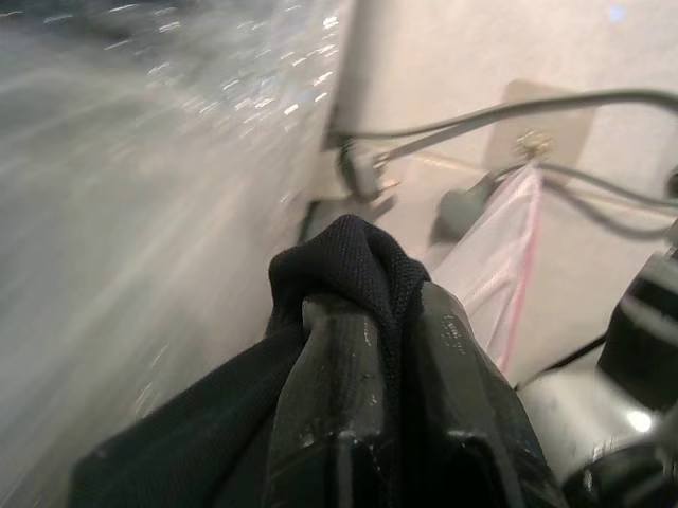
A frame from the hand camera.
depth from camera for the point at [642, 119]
Around 35.0 cm.
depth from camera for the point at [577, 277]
Around 39.4 cm.
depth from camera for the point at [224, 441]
Around 7.1 cm.
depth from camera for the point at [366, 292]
Around 7.7 cm.
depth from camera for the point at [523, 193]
Around 37.6 cm.
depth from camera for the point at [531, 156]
Around 38.5 cm.
